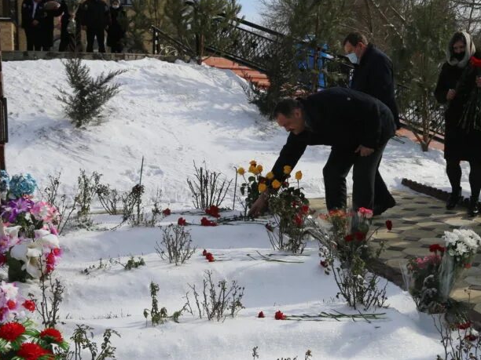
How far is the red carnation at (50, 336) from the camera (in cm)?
273.4
